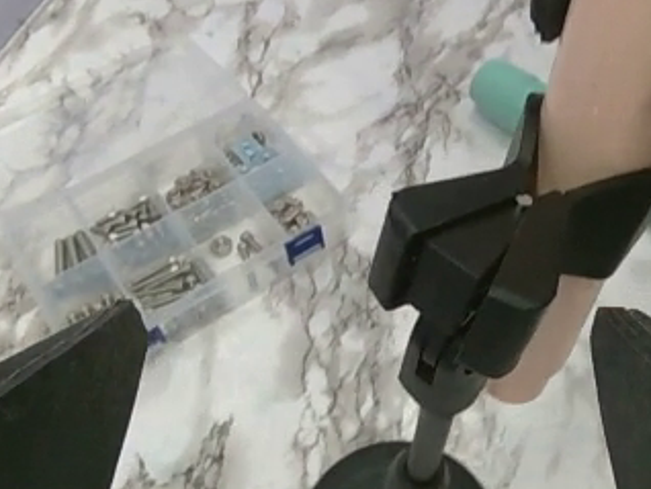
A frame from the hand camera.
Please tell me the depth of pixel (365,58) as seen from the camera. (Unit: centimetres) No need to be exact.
68 cm.
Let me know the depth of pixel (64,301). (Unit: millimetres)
555 mm.
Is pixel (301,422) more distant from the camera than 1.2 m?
Nope.
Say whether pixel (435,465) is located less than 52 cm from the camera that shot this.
Yep.
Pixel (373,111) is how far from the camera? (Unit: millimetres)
637 mm.
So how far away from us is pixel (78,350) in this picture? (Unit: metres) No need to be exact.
0.12 m.
